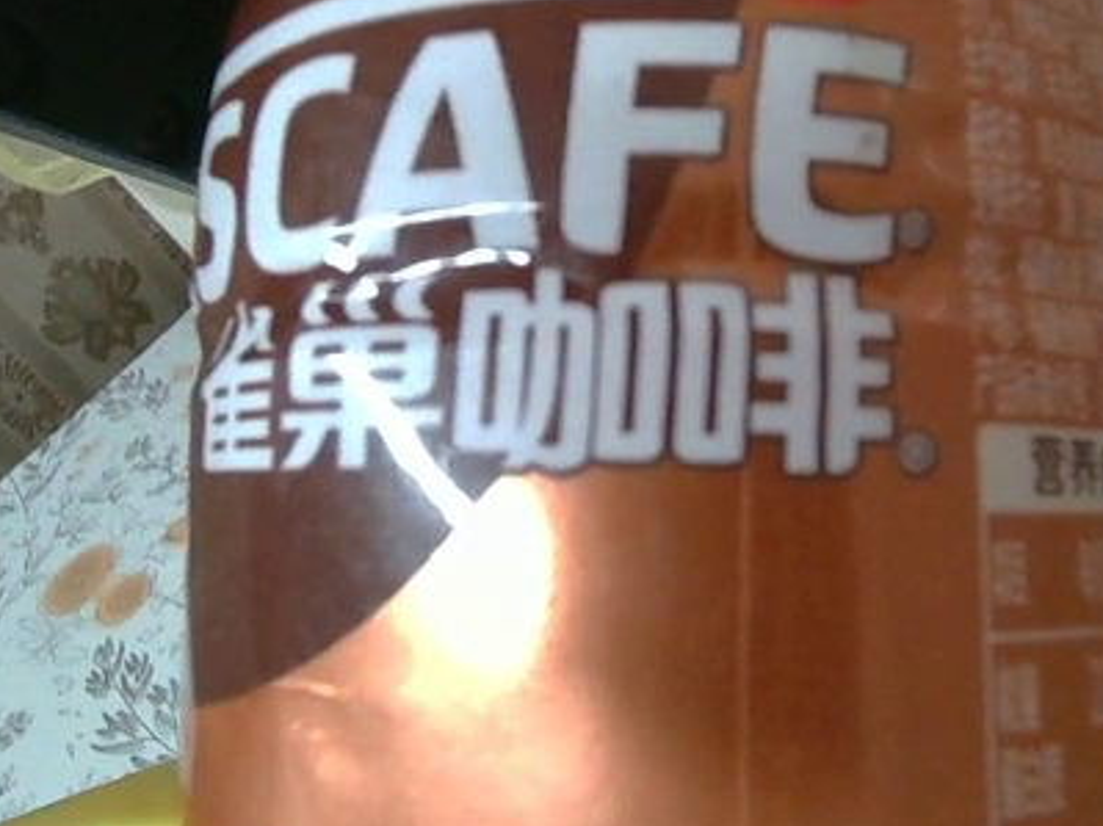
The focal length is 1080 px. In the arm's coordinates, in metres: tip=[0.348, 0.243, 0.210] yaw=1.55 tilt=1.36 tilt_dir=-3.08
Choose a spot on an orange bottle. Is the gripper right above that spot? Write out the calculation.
Orange bottle: at (700, 595)
Where the gripper would land: (676, 763)
Offset right in the picture ≈ 0.018 m
Offset up in the picture ≈ -0.020 m (as if seen from straight overhead; perspective puts the point's pixel above the landing spot)
Picture right, in the arm's axes = (cos(yaw), sin(yaw)) = (cos(1.55), sin(1.55)) = (0.021, 1.000)
Picture up, in the arm's axes = (-sin(yaw), cos(yaw)) = (-1.000, 0.021)
Move = offset right · picture right + offset up · picture up = 0.018 · (0.021, 1.000) + (-0.020) · (-1.000, 0.021) = (0.020, 0.018) m
Goal = tip + move = (0.348, 0.243) + (0.020, 0.018) = (0.368, 0.261) m
Length of the move = √(0.020² + 0.018²) = 0.027 m
Lined up (within 0.02 m)? 0.027 ≥ 0.02, so no
